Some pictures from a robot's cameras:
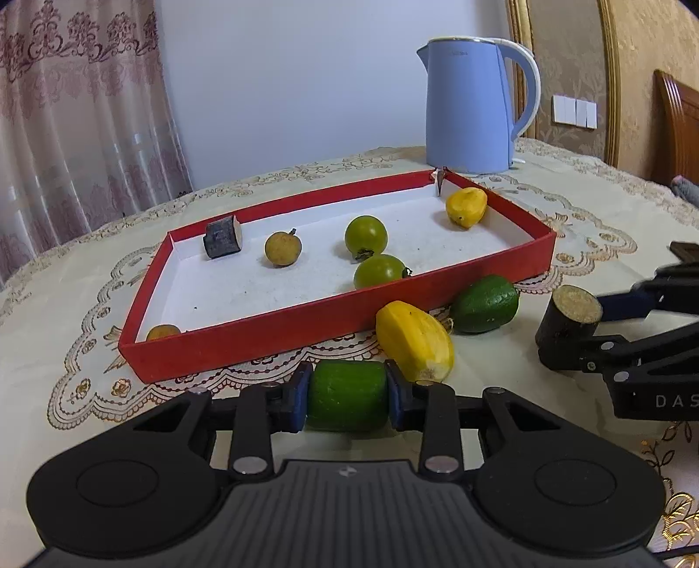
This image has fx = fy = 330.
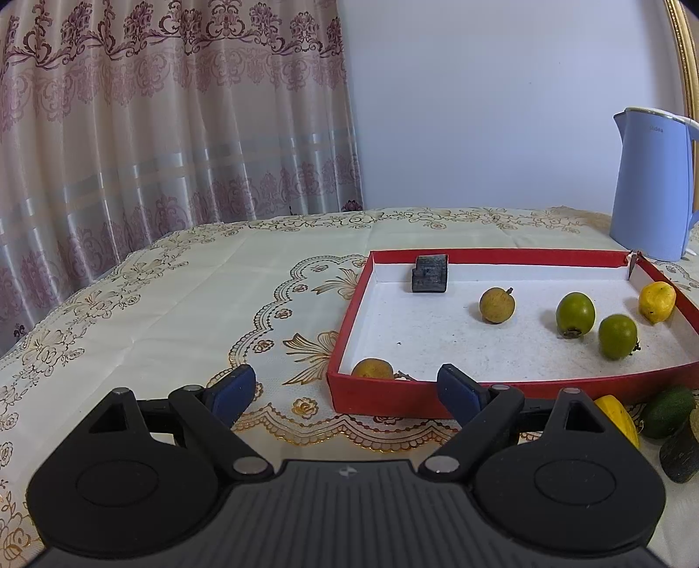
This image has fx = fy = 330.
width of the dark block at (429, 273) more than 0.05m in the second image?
no
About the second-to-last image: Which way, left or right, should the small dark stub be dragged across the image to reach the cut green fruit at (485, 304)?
right
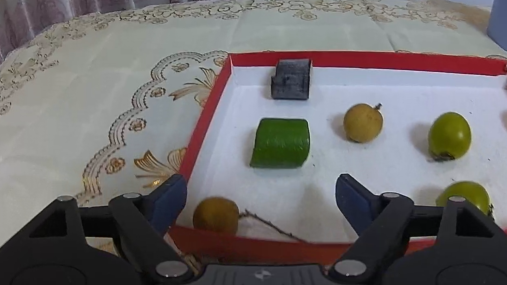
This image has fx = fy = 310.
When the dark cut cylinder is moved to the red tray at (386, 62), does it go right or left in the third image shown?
right
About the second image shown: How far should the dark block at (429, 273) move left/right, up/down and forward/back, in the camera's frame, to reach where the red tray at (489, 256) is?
right by 0.071m; up by 0.020m; forward by 0.019m
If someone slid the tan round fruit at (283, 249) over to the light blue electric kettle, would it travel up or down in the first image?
up
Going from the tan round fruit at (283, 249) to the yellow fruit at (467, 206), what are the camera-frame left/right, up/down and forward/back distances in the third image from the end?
right by 0.164m; up by 0.045m; forward by 0.024m
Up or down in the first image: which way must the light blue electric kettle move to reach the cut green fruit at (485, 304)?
down
